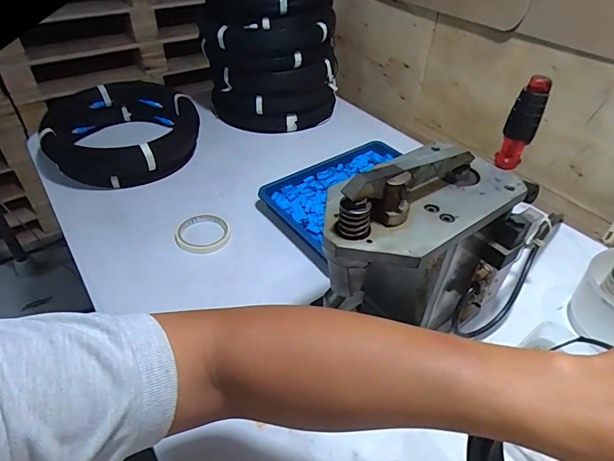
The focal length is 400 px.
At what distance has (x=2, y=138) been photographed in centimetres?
132.9

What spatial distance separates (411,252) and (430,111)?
0.763 m

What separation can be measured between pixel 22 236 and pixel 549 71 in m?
1.672

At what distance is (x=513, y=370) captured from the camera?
0.779 feet

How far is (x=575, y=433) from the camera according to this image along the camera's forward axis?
0.212 m

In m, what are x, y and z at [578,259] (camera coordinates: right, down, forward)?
(0.447, 0.048, 0.668)

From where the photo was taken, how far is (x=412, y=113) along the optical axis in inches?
42.35

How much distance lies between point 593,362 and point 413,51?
3.213ft

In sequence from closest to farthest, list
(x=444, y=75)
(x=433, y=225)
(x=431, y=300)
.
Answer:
(x=433, y=225) → (x=431, y=300) → (x=444, y=75)

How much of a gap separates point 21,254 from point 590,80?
5.827 feet

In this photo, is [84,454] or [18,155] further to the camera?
[18,155]

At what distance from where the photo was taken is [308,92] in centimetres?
93.5

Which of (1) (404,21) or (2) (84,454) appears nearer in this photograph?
(2) (84,454)

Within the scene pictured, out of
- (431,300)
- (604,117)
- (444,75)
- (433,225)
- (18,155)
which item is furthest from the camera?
(18,155)

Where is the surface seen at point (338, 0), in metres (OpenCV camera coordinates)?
(0.084, -0.619, 1.090)

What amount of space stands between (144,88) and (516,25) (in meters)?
0.760

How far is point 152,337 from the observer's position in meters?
0.266

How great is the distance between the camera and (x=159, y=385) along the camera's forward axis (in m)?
0.256

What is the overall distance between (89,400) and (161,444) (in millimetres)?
244

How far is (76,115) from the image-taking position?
1.189 m

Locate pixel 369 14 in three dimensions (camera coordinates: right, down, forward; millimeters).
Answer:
(159, -547, 1027)

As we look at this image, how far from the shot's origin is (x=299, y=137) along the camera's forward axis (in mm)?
959

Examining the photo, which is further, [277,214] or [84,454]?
[277,214]
